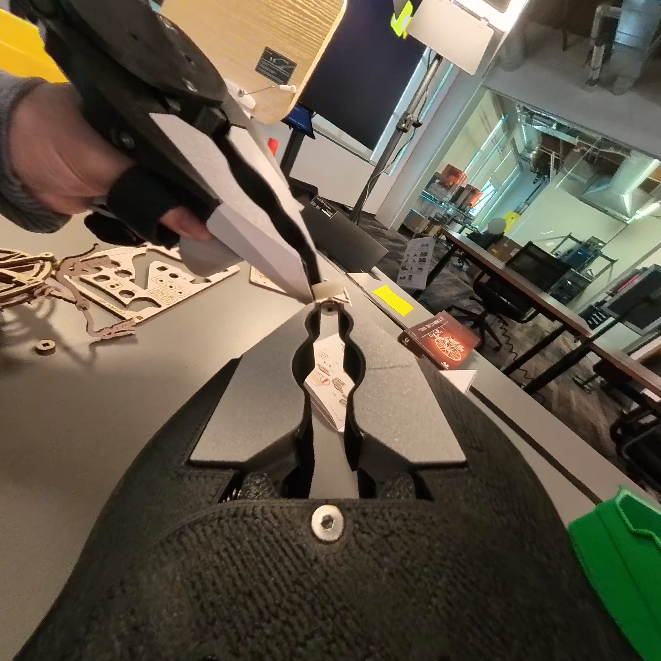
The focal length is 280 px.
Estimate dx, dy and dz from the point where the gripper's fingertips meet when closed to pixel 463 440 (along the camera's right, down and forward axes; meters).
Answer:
(0.033, 0.041, -0.084)

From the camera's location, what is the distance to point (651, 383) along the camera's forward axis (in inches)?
63.07

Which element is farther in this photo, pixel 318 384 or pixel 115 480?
pixel 318 384

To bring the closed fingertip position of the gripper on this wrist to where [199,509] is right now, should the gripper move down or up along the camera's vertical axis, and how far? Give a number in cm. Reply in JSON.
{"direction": "down", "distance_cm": 4.9}

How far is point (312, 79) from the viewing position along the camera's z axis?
60.26 inches

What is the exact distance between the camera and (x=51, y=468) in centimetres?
14.2

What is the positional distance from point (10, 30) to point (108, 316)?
510mm

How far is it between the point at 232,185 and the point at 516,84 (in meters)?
5.734

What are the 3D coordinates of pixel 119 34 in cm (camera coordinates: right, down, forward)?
(-8.1, -11.4, 10.7)

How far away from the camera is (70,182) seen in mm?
132

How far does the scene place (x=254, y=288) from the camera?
356 mm

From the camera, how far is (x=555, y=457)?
39.9 cm

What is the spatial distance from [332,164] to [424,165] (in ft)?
5.872

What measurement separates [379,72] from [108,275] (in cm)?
221.7

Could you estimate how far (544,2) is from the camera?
329.6 centimetres

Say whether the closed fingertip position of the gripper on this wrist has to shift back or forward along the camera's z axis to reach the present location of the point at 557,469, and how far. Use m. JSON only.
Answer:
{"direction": "forward", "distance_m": 0.227}

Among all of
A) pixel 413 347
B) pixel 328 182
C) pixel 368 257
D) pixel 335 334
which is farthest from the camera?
pixel 328 182

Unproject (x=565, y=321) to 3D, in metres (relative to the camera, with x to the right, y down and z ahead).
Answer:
(1.511, -0.056, 1.781)

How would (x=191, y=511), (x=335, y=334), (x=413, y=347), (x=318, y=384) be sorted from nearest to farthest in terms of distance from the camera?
(x=191, y=511)
(x=318, y=384)
(x=335, y=334)
(x=413, y=347)

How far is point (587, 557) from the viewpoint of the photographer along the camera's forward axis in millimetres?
199

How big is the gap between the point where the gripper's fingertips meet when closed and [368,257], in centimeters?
50.3

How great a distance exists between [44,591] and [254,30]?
2.337ft

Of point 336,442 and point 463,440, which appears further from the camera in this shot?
point 336,442

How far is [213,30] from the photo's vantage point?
492mm

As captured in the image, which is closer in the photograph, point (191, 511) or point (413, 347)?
point (191, 511)

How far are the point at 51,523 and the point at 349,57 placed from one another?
86.15 inches

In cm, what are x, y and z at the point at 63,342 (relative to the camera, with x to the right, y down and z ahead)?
(-18.5, 0.8, 19.2)
